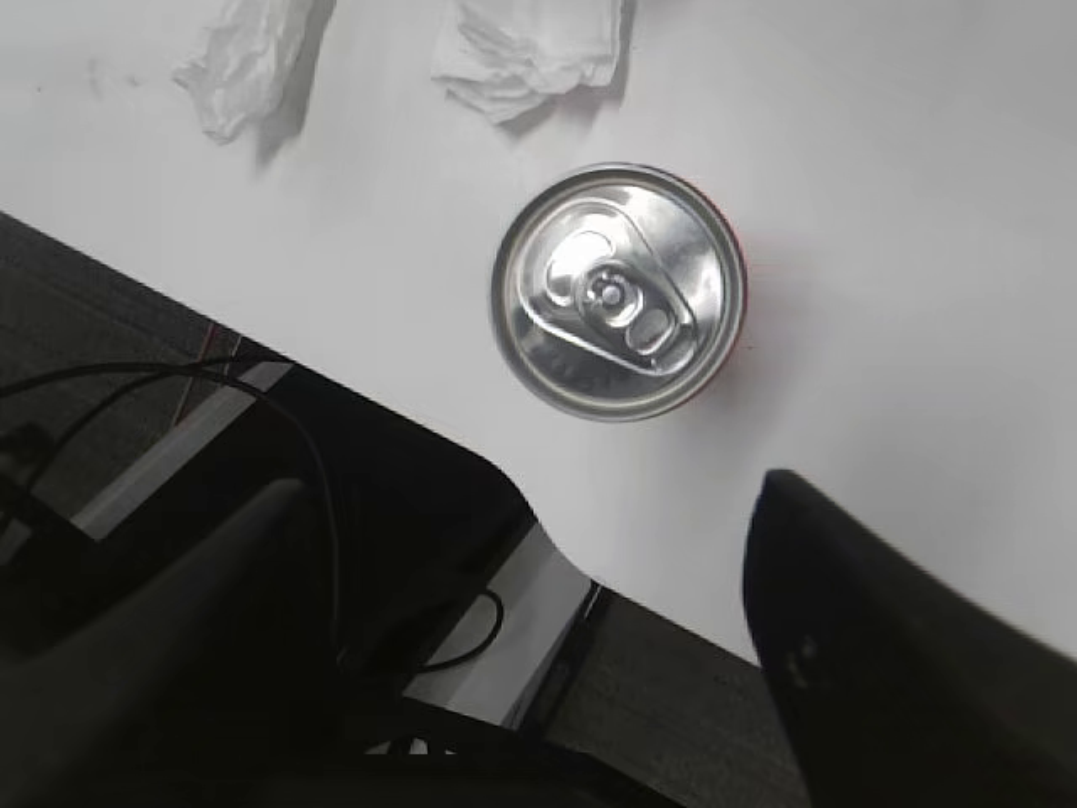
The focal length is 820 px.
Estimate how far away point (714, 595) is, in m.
0.323
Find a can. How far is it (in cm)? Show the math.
Pixel: (618, 295)
Endpoints: (619, 164), (619, 419)
Size in pixels = 419 - 164 = 255 px
Actual size ≈ 5.3 cm
Depth = focal length · actual size / size in pixels = 820 · 5.3 / 255 = 17.0 cm
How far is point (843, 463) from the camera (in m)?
0.305
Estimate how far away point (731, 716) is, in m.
1.029
